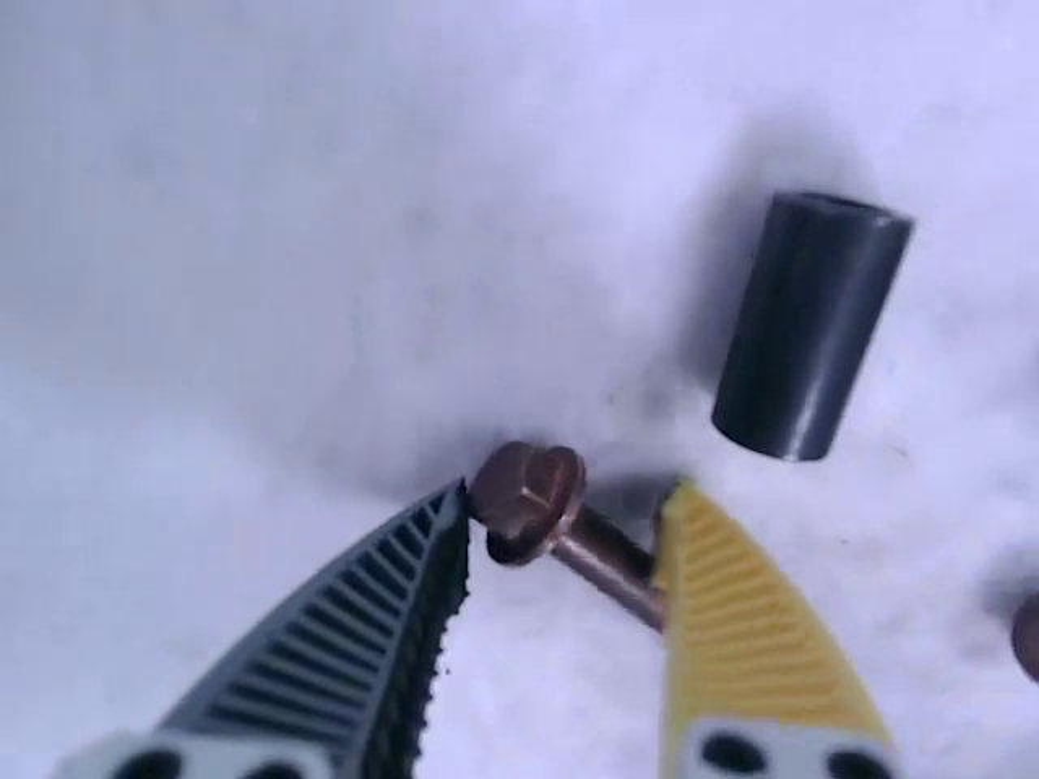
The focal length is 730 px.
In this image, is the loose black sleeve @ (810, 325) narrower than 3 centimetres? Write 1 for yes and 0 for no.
1
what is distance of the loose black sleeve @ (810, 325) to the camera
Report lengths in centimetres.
10 centimetres
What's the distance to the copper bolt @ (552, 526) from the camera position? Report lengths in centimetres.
11 centimetres
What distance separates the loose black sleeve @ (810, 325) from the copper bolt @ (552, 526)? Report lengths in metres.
0.05 metres
